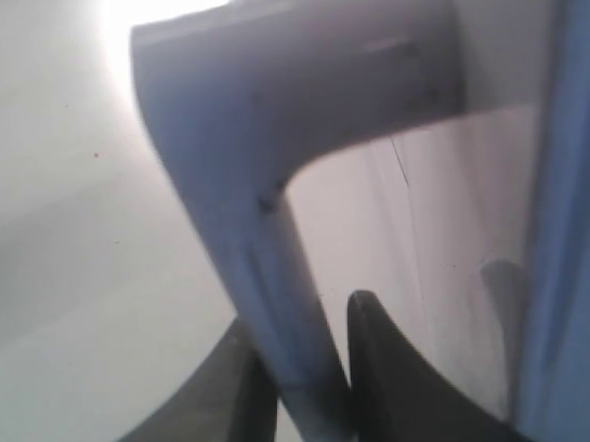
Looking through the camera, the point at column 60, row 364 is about 0.319m away.
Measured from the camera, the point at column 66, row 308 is 0.348m away.
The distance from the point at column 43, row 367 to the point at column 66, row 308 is 0.041m.
